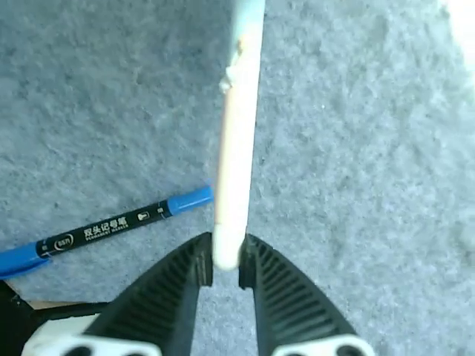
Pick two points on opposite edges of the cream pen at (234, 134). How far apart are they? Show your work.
Real size ≈ 1.2 cm
Edges: (221, 133), (253, 136)
Apparent size = √((253 − 221)² + (136 − 133)²) = 32 px
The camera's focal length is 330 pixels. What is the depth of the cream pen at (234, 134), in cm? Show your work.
Depth = focal length × real size ÷ apparent size = 330 × 1.2 ÷ 32 = 12.4 cm
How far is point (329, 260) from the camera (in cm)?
20.2
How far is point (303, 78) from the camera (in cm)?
17.6
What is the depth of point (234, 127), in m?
0.119
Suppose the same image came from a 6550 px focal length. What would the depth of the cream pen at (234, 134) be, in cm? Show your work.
Depth = focal length × real size ÷ apparent size = 6550 × 1.2 ÷ 32 = 245.6 cm
